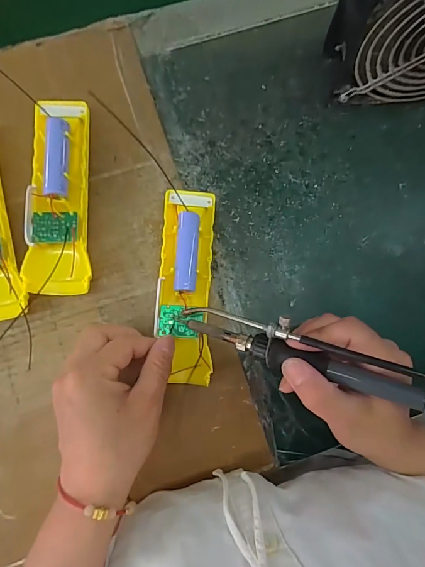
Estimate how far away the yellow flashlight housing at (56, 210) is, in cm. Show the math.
Endpoints: (56, 100), (56, 295)
Physical span ≈ 15.5 cm
Apparent span = 295 - 100 = 195 px
Focal length ≈ 350 px
Depth = focal length * physical span / apparent span = 350 * 15.5 / 195 = 27.8 cm
